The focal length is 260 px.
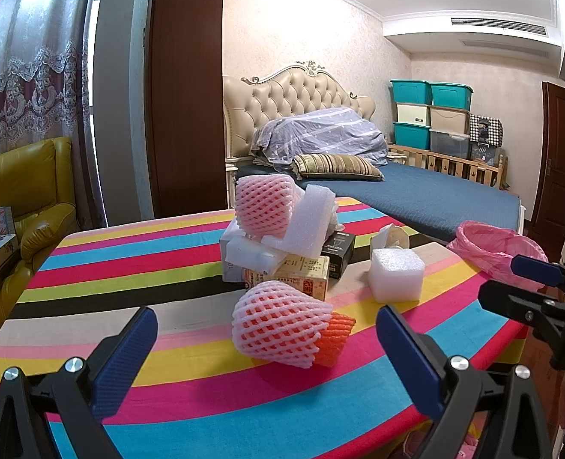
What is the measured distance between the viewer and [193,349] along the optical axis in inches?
9.71

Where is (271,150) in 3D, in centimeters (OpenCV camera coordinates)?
(-7.7, -57.7, 186.4)

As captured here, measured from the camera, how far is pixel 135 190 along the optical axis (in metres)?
1.446

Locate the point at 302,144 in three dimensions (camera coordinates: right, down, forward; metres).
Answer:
(0.152, -0.630, 1.885)

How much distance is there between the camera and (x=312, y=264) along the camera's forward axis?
313mm

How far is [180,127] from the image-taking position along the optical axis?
782 mm

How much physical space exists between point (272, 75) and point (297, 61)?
1.308 ft

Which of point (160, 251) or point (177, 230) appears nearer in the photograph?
point (160, 251)

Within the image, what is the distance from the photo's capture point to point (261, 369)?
227 millimetres

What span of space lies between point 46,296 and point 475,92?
4720 mm

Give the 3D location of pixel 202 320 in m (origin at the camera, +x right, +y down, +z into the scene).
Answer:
(-0.094, 0.107, 0.291)

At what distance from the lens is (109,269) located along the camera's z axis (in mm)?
384

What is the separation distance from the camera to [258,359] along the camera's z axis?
9.37 inches

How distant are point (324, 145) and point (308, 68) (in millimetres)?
1032

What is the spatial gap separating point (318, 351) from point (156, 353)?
16.8 cm

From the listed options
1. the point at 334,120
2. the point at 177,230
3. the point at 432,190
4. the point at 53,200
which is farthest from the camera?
the point at 334,120

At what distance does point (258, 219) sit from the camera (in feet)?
1.026

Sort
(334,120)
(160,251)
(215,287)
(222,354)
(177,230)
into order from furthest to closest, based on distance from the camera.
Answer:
1. (334,120)
2. (177,230)
3. (160,251)
4. (215,287)
5. (222,354)

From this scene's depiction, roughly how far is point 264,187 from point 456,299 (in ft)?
1.030

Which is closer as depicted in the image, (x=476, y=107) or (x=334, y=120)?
(x=334, y=120)

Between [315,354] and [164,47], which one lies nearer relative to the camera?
[315,354]

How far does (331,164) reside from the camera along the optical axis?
1574mm

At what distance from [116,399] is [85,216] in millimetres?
1887
